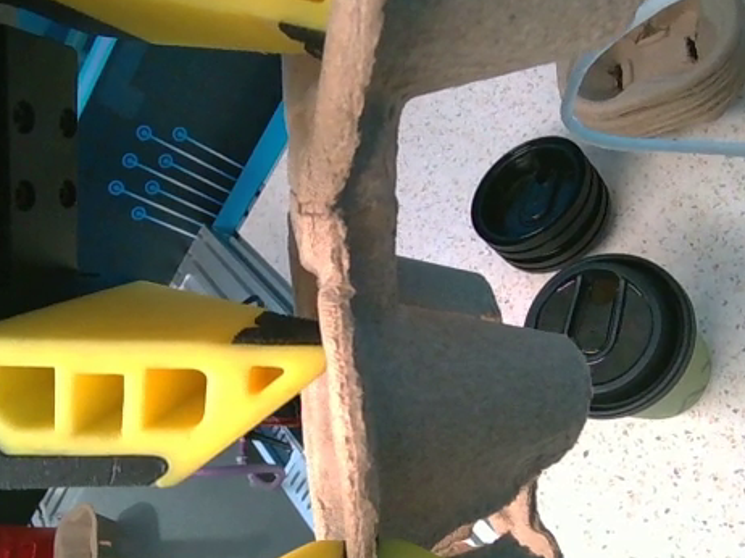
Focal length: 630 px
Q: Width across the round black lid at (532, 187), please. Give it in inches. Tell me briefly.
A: The physical width of the round black lid at (532, 187) comes out to 3.4 inches.
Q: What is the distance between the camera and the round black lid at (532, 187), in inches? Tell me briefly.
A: The depth of the round black lid at (532, 187) is 18.3 inches.
